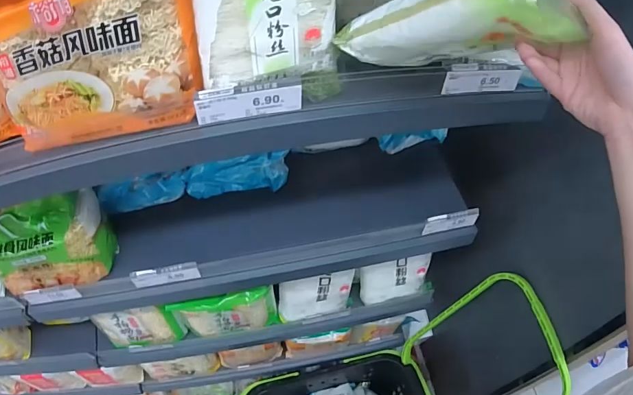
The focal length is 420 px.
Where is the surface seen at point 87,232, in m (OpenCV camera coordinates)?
(-0.332, 0.047, 0.542)

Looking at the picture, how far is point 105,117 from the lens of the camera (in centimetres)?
35.5

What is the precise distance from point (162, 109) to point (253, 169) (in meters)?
0.34

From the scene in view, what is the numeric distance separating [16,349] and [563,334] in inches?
48.20

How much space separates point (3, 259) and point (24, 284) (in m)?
0.08

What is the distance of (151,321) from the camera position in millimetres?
769

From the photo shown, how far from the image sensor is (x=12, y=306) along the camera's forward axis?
57.2cm

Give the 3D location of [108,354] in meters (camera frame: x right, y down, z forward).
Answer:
(-0.478, 0.349, 0.823)

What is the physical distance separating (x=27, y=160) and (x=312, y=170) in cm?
51.0

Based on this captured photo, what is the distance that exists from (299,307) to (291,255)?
23.1cm

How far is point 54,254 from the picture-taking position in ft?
1.70

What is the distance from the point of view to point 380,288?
878mm

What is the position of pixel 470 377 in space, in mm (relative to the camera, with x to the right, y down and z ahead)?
(502, 585, 1212)

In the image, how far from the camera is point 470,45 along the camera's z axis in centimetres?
31.8

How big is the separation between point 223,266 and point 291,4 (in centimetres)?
42.5

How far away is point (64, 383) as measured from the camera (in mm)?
953

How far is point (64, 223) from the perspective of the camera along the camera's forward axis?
488 mm

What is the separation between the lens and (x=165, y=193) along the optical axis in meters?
0.69
